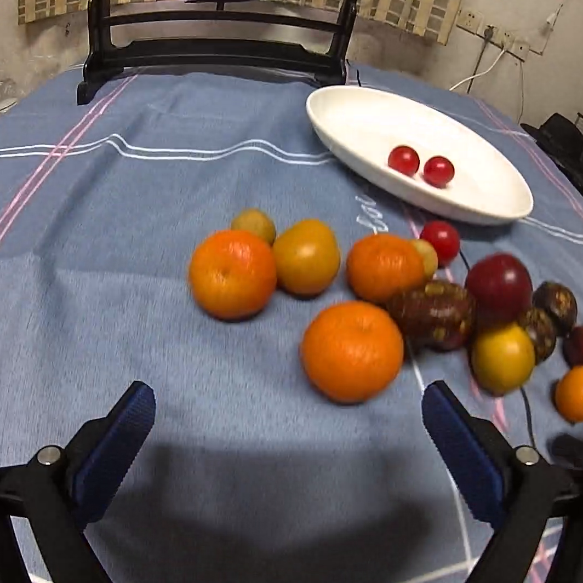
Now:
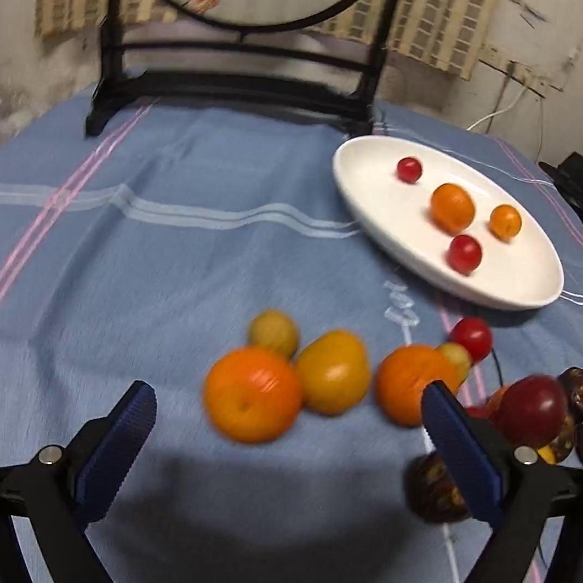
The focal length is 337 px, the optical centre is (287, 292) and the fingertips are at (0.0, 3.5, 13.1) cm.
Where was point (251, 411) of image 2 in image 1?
[229, 278]
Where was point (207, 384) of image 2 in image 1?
[193, 260]
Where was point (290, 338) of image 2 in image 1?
[266, 228]
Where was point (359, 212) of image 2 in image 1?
[330, 141]
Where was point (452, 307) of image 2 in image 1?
[421, 220]
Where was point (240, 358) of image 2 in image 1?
[220, 235]
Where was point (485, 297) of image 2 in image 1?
[450, 205]
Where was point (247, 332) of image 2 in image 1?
[229, 228]
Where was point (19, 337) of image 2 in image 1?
[24, 251]
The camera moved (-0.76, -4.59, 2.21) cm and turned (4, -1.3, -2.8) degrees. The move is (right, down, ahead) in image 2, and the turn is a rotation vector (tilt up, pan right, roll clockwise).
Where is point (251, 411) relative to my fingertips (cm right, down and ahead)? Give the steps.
Match in image 1: (229, 278)
Lens distortion: small
Corrected for the turn = (229, 278) rotated by (-4, 1.3, 2.8) degrees = (237, 299)
Parallax in y = 299 − 411 = -112 px
Pixels from centre = 299 − 292 = 7 px
Depth = (focal length × move down − pixels from centre × move ahead) / parallax = (337 × (-4.59) − 7 × 2.21) / (-112) = (-1546.83 − 15.47) / (-112) = -1562.3 / (-112) = 13.9 cm
Right of the camera ≈ -1.6 cm
Down from the camera ≈ 5.2 cm
From the fingertips = (right, down, depth) − fingertips = (-1.6, 5.2, 13.9) − (0.0, 3.5, 13.1) = (-1.6, 1.7, 0.8) cm
Would the fingertips close on that exact spot? no
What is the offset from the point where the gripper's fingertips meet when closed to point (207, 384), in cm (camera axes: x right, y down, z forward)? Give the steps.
Match in image 1: (193, 260)
Lens distortion: small
Corrected for the turn = (193, 260) rotated by (-4, 1.3, 2.8) degrees = (203, 279)
Parallax in y = 279 − 384 = -105 px
Pixels from centre = 279 − 292 = -13 px
Depth = (focal length × move down − pixels from centre × move ahead) / parallax = (337 × (-4.59) − (-13) × 2.21) / (-105) = (-1546.83 − (-28.73)) / (-105) = -1518.1 / (-105) = 14.5 cm
Right of the camera ≈ -3.6 cm
Down from the camera ≈ 4.1 cm
From the fingertips = (right, down, depth) − fingertips = (-3.6, 4.1, 14.5) − (0.0, 3.5, 13.1) = (-3.6, 0.6, 1.4) cm
Would the fingertips close on that exact spot? maybe
